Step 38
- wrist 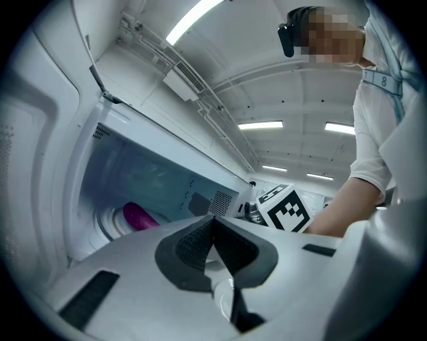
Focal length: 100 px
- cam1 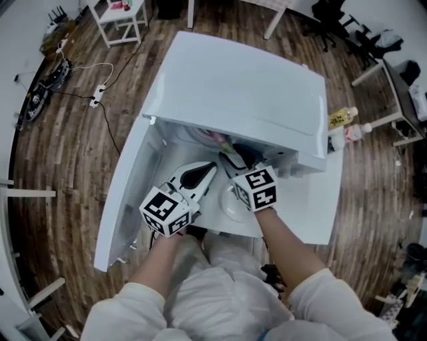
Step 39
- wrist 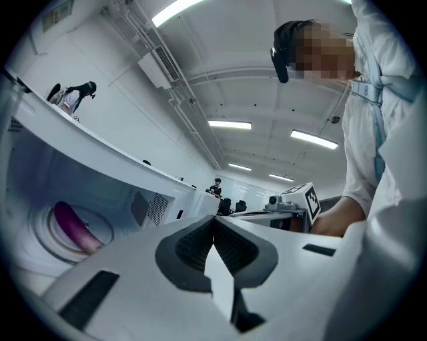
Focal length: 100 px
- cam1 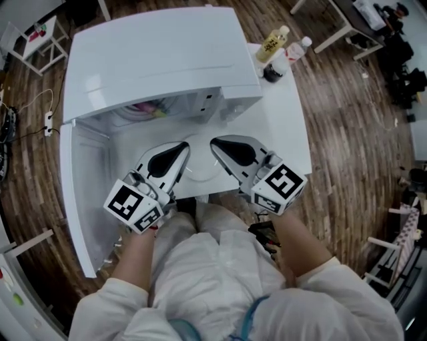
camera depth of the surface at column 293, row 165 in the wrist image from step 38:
4.53 m
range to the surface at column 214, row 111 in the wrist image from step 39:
3.28 m
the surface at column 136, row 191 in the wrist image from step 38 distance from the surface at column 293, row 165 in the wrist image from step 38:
6.16 m
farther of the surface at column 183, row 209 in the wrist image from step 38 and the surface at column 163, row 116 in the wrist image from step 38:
The surface at column 163, row 116 in the wrist image from step 38
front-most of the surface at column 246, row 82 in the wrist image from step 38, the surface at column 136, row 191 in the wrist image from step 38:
The surface at column 136, row 191 in the wrist image from step 38
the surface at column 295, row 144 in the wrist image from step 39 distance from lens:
3.03 m
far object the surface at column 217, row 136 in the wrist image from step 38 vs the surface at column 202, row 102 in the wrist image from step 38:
The surface at column 217, row 136 in the wrist image from step 38
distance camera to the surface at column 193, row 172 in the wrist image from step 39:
4.90 m
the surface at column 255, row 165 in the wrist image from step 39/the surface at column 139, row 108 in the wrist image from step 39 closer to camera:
The surface at column 139, row 108 in the wrist image from step 39
